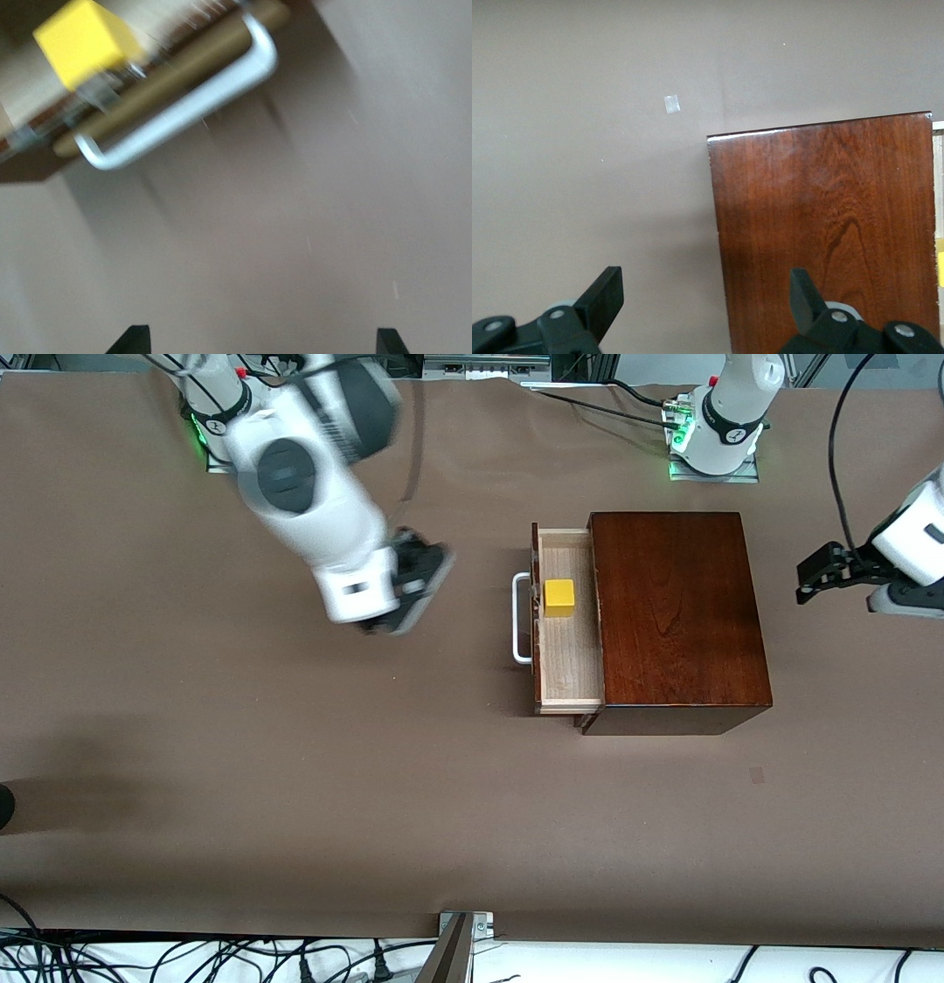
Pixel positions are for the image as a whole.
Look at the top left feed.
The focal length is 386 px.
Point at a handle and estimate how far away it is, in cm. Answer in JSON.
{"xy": [181, 106], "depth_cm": 31.0}
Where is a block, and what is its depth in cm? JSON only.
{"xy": [87, 40], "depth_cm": 27.4}
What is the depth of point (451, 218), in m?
0.394
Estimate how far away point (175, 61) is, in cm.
28.9
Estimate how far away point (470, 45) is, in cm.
38.5
